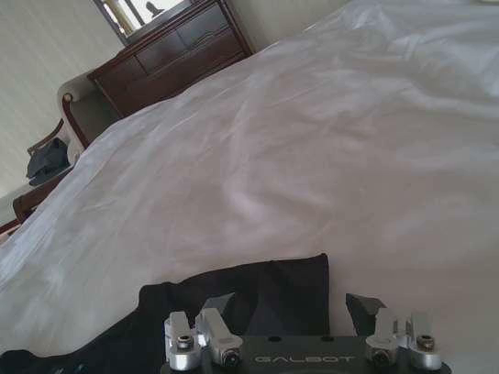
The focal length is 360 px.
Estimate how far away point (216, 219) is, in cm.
40.0
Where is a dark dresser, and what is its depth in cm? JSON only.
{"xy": [200, 40], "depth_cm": 251.8}
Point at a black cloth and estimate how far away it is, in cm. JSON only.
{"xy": [49, 159], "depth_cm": 288.1}
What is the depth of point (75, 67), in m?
2.995
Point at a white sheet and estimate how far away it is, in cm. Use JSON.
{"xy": [393, 139], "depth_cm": 35.4}
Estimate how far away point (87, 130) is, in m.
2.647
